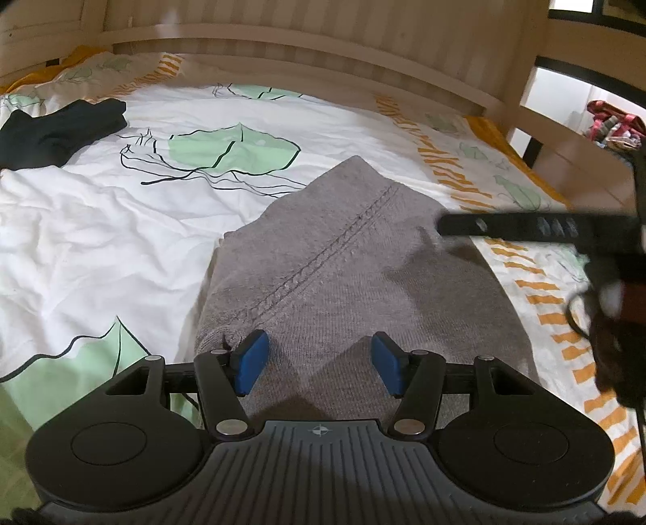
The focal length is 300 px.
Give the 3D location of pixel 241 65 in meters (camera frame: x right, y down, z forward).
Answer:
(-0.294, -0.774, 0.904)

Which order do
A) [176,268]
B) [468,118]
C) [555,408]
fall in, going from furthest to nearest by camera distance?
[468,118]
[176,268]
[555,408]

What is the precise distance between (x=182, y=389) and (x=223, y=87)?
2.952ft

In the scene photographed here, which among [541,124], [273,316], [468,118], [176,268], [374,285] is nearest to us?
[273,316]

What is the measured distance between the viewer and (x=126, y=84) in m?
0.627

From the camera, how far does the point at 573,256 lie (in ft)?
1.354

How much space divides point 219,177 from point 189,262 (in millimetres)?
158

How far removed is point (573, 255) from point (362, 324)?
548 mm

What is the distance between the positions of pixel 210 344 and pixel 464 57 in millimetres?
1401

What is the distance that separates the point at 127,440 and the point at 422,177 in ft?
1.757

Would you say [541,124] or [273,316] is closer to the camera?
[273,316]

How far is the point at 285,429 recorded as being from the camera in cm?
6.0

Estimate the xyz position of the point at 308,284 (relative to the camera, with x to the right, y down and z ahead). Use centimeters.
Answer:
(-0.6, 0.7, 15.8)

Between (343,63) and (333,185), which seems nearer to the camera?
(333,185)

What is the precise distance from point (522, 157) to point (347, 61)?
794 mm

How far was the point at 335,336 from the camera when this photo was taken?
5.55 inches

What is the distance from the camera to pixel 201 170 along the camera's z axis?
33.9 centimetres

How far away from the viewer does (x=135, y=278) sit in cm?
19.1

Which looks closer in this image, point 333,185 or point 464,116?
point 333,185

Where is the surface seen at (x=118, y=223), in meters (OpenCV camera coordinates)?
(-0.187, -0.045, 0.231)

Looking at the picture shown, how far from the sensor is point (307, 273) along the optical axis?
0.163 m

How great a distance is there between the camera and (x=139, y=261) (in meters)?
0.205

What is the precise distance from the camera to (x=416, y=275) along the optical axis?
0.572ft
